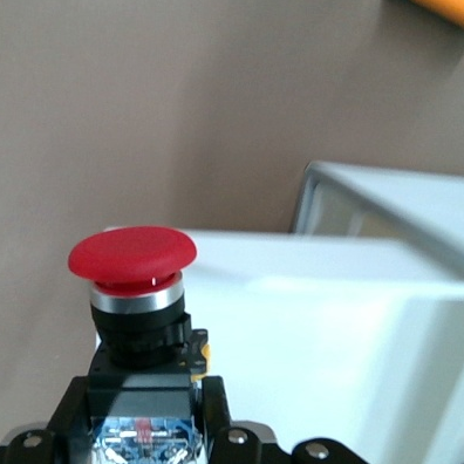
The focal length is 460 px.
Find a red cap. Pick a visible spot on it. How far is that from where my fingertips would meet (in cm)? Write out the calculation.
Where the fingertips would meet: at (146, 399), depth ≈ 16.4 cm
Red cap: at (138, 260), depth ≈ 14.0 cm
Forward = object depth − fingertip depth = 14.0 − 16.4 = -2.4 cm
Right of the fingertips ≈ -0.1 cm
Down from the fingertips ≈ -5.2 cm
Distance = √(forward² + right² + down²) = √((-2.4)² + (-0.1)² + (-5.2)²) = 5.7 cm
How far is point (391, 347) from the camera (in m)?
0.323
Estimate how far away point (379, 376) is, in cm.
33.7
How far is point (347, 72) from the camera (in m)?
0.364
